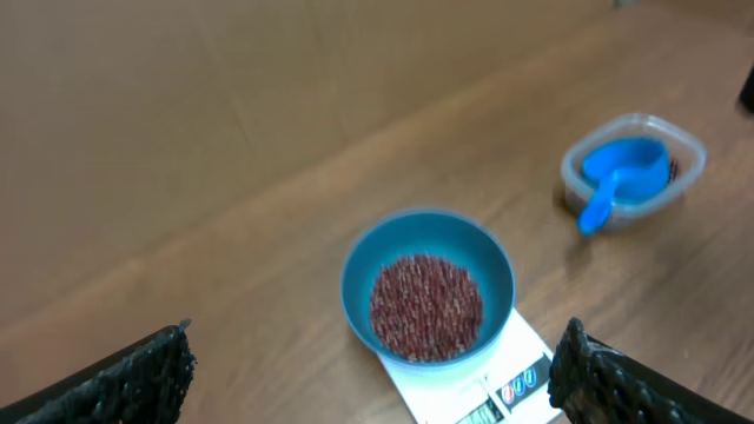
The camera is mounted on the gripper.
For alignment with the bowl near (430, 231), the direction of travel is right.
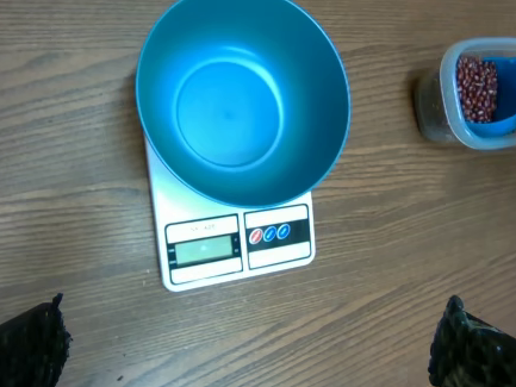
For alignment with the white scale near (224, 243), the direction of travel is left.
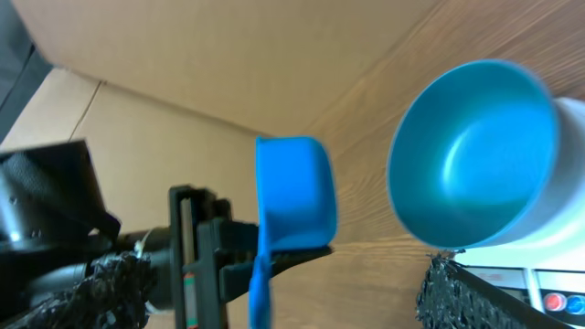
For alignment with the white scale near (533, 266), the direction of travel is right.
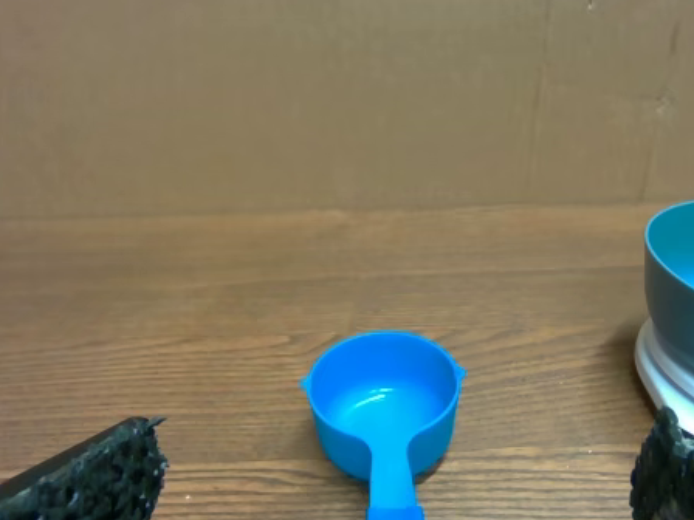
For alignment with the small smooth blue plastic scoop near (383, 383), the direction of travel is left.
